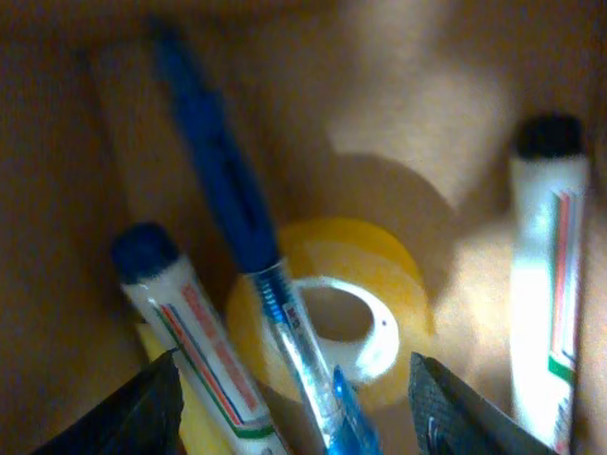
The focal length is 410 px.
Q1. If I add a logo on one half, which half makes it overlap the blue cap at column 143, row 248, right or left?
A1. left

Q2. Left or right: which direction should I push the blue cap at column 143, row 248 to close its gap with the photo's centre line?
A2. right

